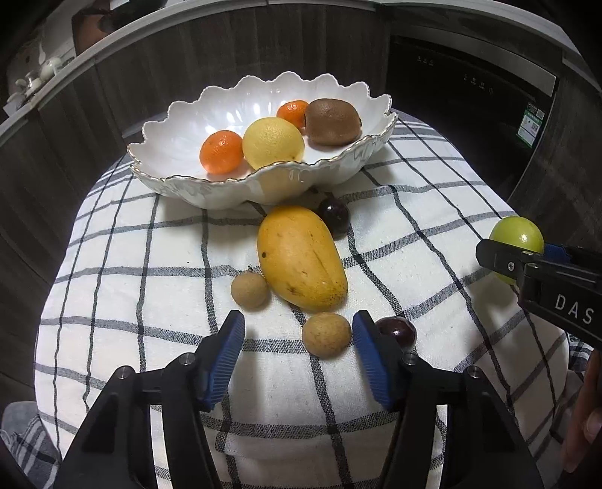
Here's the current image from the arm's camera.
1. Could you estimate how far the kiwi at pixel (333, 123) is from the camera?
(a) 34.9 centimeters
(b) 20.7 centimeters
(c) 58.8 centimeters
(b) 20.7 centimeters
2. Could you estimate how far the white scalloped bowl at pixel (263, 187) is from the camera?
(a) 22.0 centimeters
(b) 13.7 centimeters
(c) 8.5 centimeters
(b) 13.7 centimeters
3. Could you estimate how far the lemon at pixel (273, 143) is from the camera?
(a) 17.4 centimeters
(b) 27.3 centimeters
(a) 17.4 centimeters
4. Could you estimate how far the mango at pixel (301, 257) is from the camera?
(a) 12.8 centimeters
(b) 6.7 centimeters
(a) 12.8 centimeters
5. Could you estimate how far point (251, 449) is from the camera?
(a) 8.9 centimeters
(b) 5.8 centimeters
(a) 8.9 centimeters
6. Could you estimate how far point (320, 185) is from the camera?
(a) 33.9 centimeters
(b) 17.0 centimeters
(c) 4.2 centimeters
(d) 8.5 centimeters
(b) 17.0 centimeters
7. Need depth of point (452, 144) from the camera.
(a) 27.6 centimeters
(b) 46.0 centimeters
(a) 27.6 centimeters
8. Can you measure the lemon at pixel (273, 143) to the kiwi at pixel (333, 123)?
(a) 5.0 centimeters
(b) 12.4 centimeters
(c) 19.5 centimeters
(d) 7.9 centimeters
(d) 7.9 centimeters
